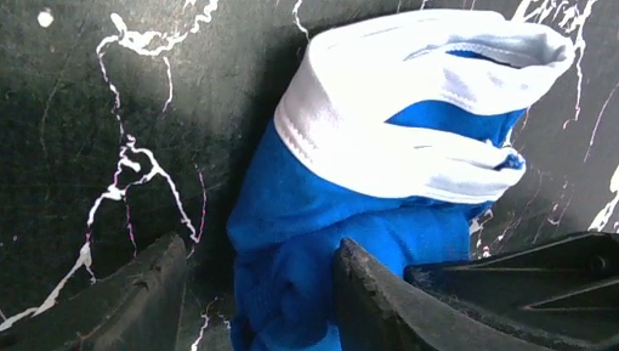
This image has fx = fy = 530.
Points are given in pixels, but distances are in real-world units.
Please determine how far apart the spot at x=9, y=128 and the spot at x=55, y=80 are. Tell me briefly.
Answer: Estimated: 0.014 m.
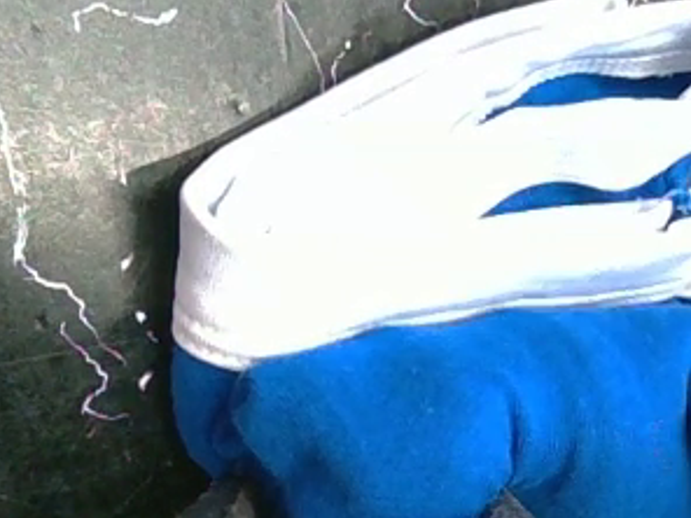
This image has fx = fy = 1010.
Please determine how far apart the spot at x=426, y=458 and the spot at x=78, y=309 are. Tell me briefly.
Answer: Estimated: 0.047 m.
